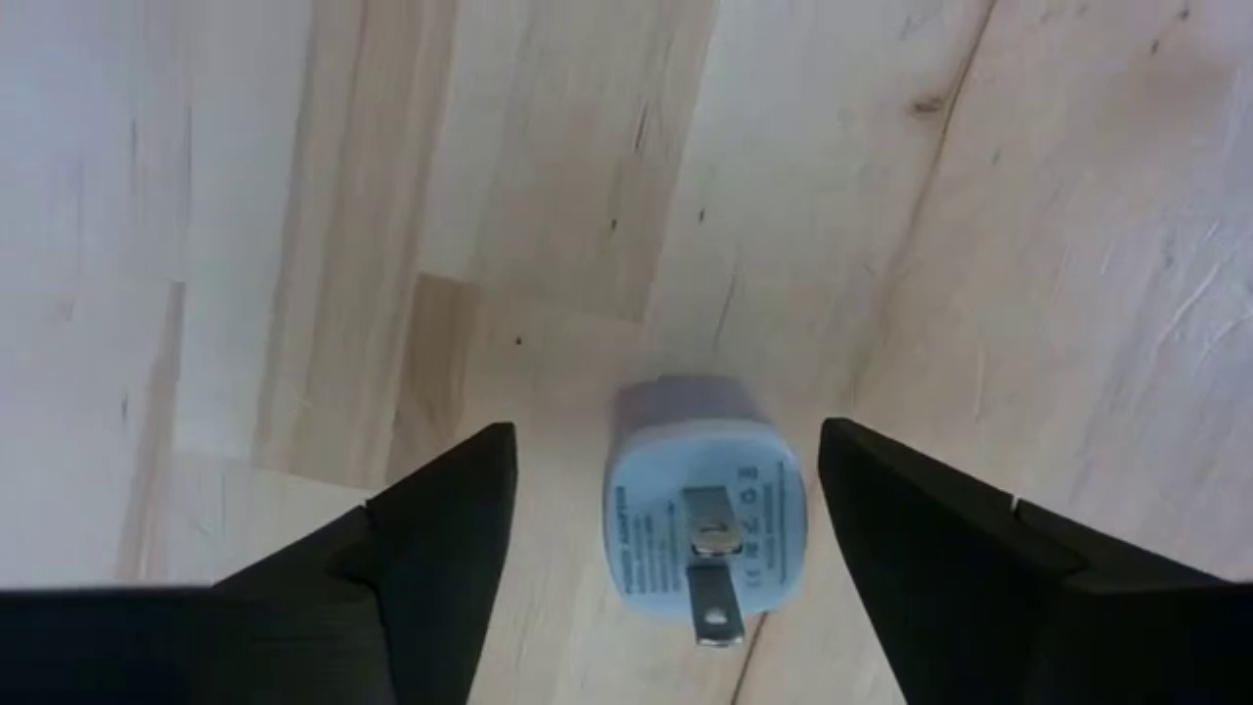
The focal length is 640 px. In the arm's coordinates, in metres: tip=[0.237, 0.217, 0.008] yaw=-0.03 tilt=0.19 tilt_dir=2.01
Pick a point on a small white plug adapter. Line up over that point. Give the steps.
Small white plug adapter: at (699, 514)
Going straight down, the gripper lands at: (685, 454)
Error right in the picture ≈ 0.003 m
Error up in the picture ≈ -0.005 m
Picture right, in the arm's axes = (cos(yaw), sin(yaw)) = (cos(-0.03), sin(-0.03)) = (1.000, -0.030)
Picture up, in the arm's axes = (-sin(yaw), cos(yaw)) = (0.030, 1.000)
Move = error right · picture right + error up · picture up = 0.003 · (1.000, -0.030) + (-0.005) · (0.030, 1.000) = (0.003, -0.005) m
Goal = tip + move = (0.237, 0.217) + (0.003, -0.005) = (0.240, 0.212) m
Length of the move = √(0.003² + (-0.005)²) = 0.006 m
Lined up before moving (within 0.02 m)? 0.006 < 0.02, so yes
